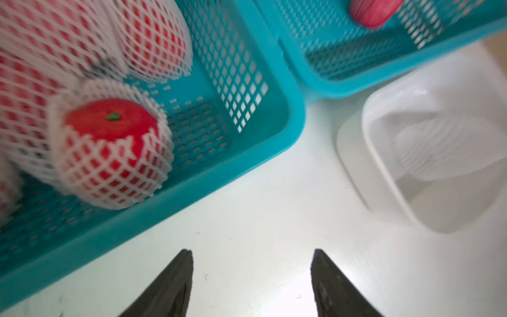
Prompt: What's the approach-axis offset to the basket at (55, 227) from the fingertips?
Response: 6.3cm

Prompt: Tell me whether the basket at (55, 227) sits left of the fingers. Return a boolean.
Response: true

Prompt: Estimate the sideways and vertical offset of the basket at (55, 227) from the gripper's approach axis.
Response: left: 19.3cm, down: 4.7cm

